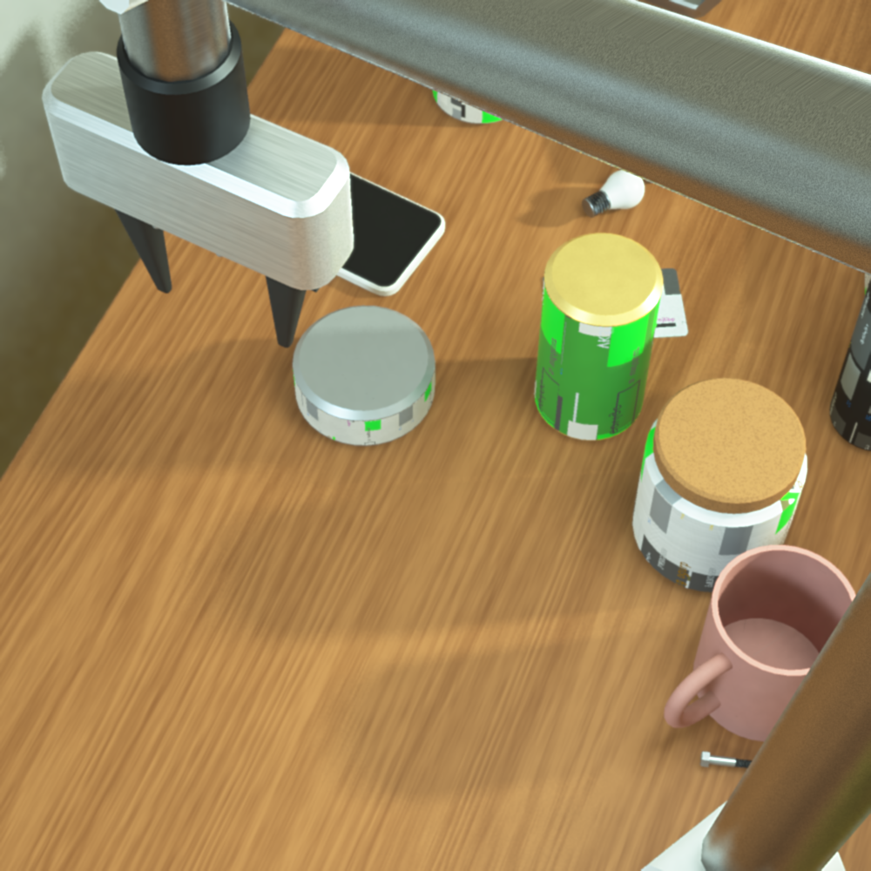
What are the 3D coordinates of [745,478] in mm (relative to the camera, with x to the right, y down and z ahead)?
(164, 23, 958)

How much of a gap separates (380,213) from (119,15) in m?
0.47

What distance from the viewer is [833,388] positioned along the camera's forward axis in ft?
3.65

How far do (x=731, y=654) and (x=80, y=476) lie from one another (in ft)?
1.32

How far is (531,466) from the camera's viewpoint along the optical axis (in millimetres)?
1079

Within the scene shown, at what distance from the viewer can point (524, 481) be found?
42.26 inches

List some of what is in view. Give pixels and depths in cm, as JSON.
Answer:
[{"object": "can", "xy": [364, 374], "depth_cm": 107.3}, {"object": "mug", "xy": [767, 626], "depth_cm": 101.6}]

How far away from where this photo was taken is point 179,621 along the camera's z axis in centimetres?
102.1

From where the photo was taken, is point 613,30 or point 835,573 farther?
point 835,573

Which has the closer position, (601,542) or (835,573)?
(835,573)

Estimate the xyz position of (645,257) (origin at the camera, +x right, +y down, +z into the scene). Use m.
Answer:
(0.117, -0.099, 1.011)

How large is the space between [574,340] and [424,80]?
483mm

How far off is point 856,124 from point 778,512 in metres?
0.58

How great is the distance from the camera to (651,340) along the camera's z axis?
1.03 metres

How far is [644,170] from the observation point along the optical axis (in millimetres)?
463

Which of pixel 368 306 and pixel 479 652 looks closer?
pixel 479 652

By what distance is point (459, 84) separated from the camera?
0.52 metres

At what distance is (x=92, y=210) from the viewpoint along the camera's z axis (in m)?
1.46
